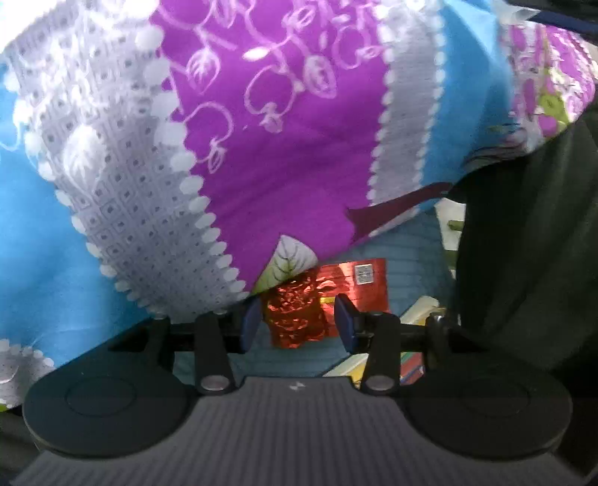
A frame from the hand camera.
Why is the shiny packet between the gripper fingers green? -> It isn't green; it's red.
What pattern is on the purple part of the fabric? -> It has pale vines with leaves and curling tendrils.
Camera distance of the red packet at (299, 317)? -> Depth: 19.3 cm.
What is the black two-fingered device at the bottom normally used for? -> Gripping and picking up objects.
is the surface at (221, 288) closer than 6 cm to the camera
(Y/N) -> N
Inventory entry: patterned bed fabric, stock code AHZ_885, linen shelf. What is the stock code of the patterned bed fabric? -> The stock code is AHZ_885.
